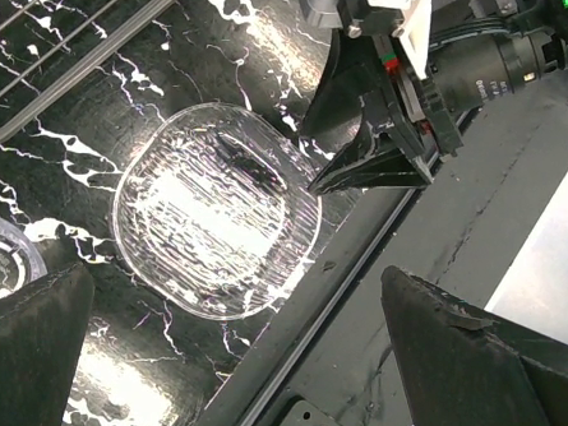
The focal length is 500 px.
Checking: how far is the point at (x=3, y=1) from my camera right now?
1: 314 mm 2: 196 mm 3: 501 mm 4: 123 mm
1
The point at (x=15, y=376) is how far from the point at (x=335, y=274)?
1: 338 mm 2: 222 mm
1
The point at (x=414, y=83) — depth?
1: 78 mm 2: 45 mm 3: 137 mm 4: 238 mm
4
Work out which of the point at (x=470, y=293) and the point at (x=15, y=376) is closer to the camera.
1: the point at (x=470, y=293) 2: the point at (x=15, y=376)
2
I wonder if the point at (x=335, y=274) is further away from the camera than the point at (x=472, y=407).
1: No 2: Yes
2
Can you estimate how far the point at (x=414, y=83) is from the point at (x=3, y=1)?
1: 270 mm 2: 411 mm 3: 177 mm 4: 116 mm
1
